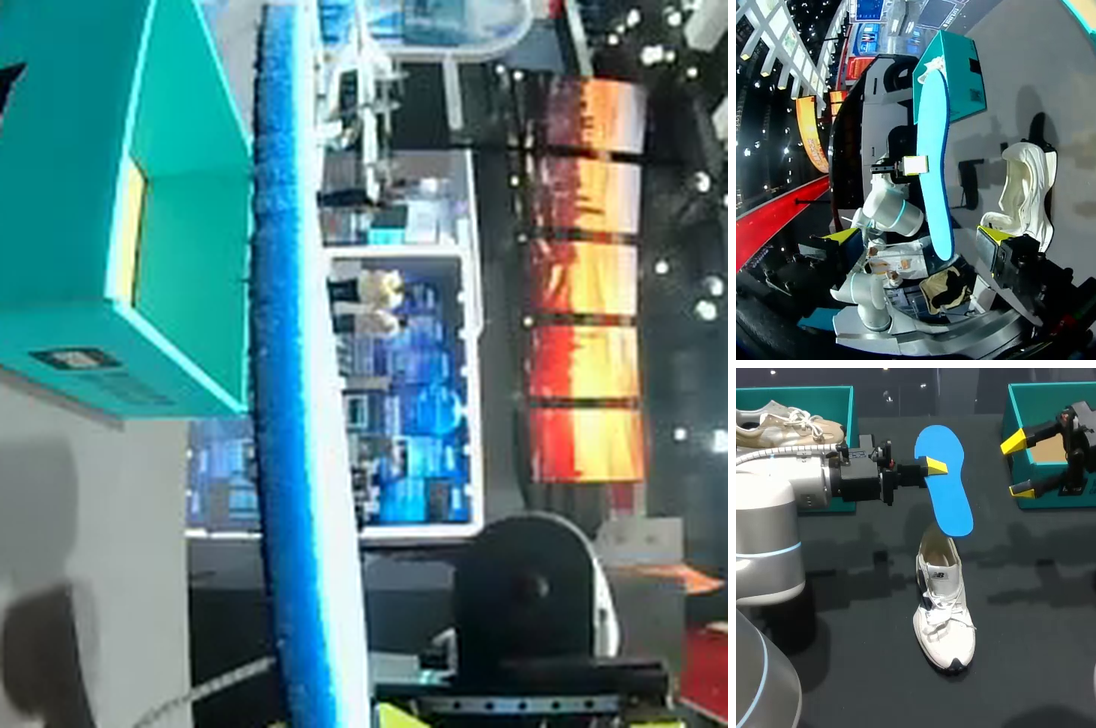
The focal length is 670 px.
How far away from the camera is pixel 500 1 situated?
5.049 m

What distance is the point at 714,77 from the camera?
219.53 inches

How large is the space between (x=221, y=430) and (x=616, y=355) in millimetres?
3954

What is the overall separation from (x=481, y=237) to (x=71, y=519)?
616.1 cm

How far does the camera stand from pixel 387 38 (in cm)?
533.6

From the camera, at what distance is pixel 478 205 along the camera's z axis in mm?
6423

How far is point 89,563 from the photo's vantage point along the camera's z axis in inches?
22.67

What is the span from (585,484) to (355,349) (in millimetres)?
2545

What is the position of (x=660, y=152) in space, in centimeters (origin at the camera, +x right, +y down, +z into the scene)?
(307.0, -234.0, 630.4)

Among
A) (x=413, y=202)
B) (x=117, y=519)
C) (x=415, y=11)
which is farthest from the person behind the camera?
(x=413, y=202)

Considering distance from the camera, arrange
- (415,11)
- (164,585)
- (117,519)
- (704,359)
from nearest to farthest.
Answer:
(117,519) < (164,585) < (415,11) < (704,359)

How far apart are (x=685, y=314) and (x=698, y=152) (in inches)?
68.26

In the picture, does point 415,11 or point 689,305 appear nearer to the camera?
point 415,11

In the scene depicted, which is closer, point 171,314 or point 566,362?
point 171,314

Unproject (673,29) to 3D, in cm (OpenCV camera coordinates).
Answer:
(322.3, -373.9, 596.9)

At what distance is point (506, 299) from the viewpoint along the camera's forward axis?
631.8cm

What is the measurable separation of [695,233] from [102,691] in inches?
265.05

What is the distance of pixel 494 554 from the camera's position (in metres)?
0.291

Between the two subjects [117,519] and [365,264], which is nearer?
[117,519]

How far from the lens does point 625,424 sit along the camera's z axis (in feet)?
20.208

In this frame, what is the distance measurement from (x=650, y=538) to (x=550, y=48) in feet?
17.343

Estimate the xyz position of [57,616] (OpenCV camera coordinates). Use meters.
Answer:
(-0.268, 0.209, 0.501)

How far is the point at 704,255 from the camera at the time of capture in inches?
230.23
